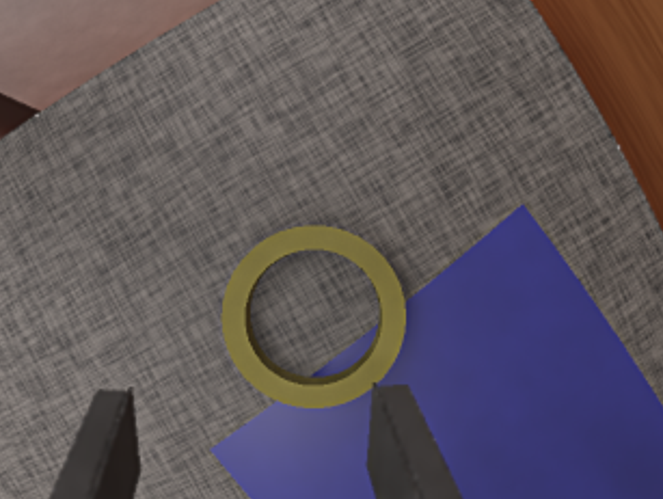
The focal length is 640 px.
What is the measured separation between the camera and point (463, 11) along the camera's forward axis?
1.228ft

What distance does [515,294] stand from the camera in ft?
1.229

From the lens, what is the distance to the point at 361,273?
1.230 ft

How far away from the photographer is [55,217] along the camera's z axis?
375 millimetres

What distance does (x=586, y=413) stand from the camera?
375 mm

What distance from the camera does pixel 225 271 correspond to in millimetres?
375

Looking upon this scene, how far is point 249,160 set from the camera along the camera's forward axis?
0.375m

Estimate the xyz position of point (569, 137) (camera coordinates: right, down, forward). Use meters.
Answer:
(0.148, -0.067, 0.374)

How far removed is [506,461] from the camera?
375 mm

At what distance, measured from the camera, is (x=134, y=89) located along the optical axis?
0.375 m
